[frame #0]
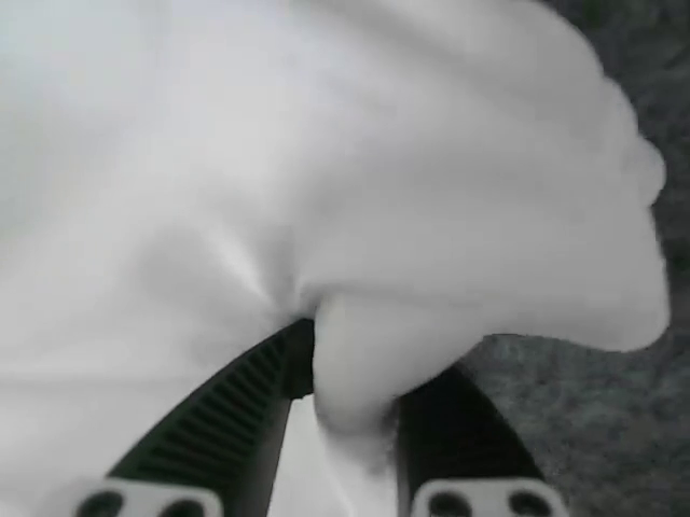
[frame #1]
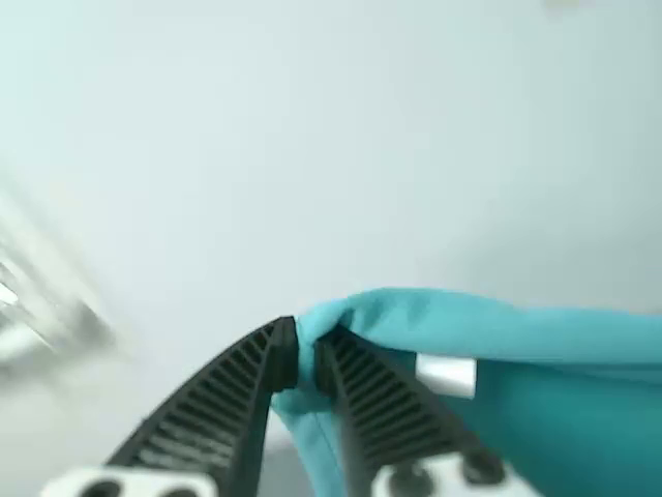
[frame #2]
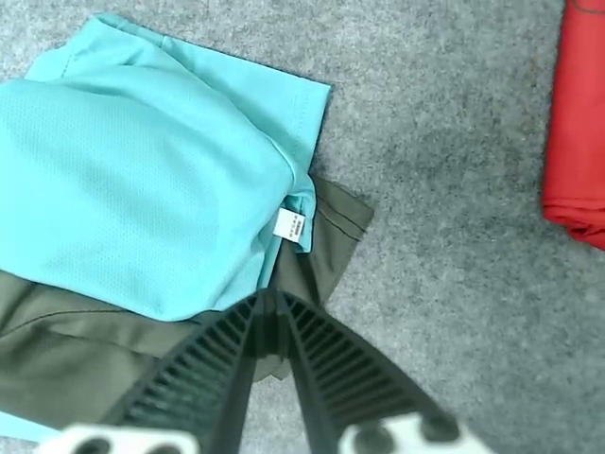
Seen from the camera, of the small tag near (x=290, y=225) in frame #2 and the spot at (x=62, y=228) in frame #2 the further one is the small tag near (x=290, y=225) in frame #2.
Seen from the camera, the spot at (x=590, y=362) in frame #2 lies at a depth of 21 cm.
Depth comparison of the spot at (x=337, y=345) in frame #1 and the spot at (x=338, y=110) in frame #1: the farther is the spot at (x=338, y=110) in frame #1.
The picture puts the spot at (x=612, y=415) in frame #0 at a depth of 13 cm.
